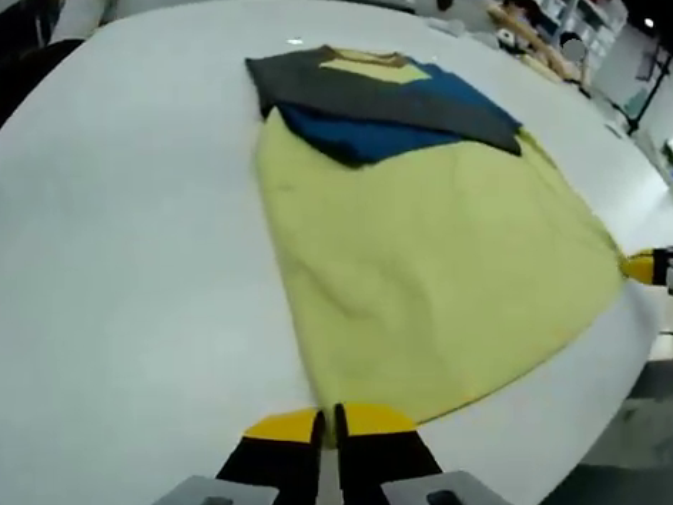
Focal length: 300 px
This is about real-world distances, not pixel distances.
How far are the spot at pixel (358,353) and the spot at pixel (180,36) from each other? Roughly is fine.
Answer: 564 mm
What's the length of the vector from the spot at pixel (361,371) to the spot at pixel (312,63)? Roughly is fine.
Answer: 341 mm
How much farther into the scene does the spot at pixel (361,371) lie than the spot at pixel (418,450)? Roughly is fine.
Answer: 60 mm
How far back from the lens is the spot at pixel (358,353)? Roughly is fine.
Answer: 137 mm
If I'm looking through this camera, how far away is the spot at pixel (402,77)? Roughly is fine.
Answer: 337 mm
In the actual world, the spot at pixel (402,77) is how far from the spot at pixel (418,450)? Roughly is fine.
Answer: 391 mm
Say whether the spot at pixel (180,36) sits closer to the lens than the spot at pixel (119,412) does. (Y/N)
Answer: N
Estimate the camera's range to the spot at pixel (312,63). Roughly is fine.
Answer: 317 mm
